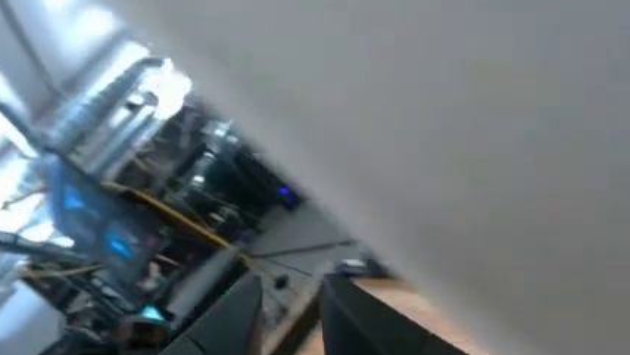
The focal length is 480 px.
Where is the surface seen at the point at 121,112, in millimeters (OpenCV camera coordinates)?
(-1706, -574, 4065)

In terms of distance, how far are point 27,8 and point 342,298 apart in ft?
13.23

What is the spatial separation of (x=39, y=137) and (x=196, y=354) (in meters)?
4.20

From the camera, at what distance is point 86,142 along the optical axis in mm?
3914

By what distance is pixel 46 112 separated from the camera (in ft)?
12.03

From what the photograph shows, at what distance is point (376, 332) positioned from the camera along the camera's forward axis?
0.08 m

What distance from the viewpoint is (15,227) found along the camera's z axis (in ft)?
11.65

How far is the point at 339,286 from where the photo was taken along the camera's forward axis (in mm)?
99

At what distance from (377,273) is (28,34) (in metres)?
3.69

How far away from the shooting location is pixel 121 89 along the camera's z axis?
400.6cm

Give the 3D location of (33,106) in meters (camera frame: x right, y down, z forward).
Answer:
(-2.246, -0.572, 3.579)

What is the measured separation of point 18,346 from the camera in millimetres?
3357

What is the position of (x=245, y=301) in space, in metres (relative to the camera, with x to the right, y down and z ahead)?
(-0.013, 0.023, 0.086)

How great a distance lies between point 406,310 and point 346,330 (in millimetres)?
535

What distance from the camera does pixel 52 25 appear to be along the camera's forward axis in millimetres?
3485

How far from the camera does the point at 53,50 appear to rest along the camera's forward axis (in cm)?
358.2
